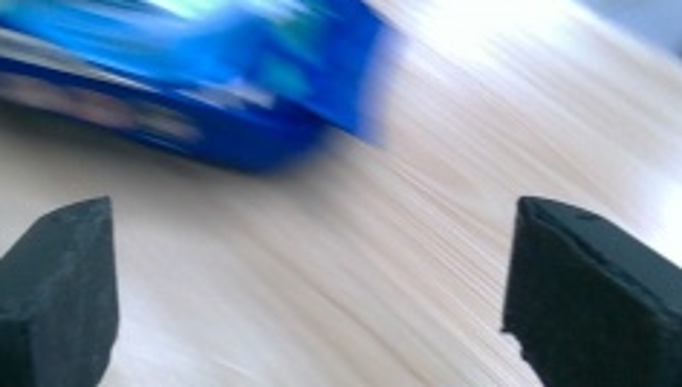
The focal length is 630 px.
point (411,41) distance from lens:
36.1 cm.
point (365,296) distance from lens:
22.3 cm.
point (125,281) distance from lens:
19.6 cm.
